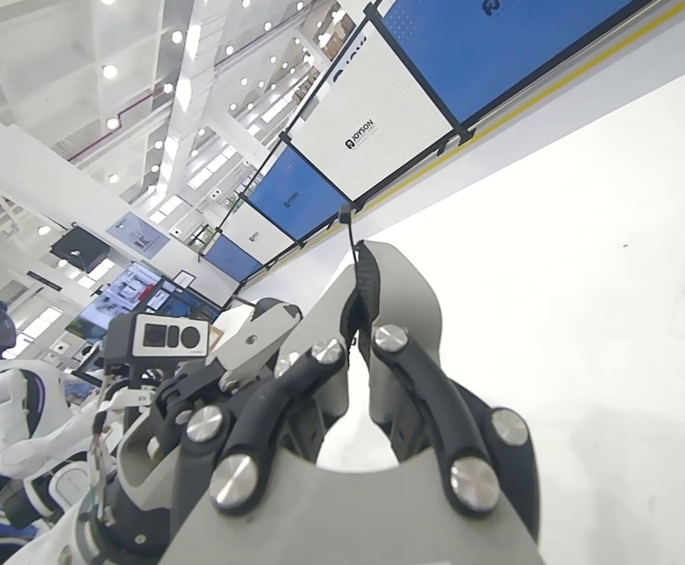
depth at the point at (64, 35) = 178 inches
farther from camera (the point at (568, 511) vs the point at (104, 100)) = the point at (104, 100)
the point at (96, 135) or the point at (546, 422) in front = the point at (546, 422)
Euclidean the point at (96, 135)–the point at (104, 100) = 28 inches
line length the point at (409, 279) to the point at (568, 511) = 7 inches
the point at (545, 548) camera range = 7 inches
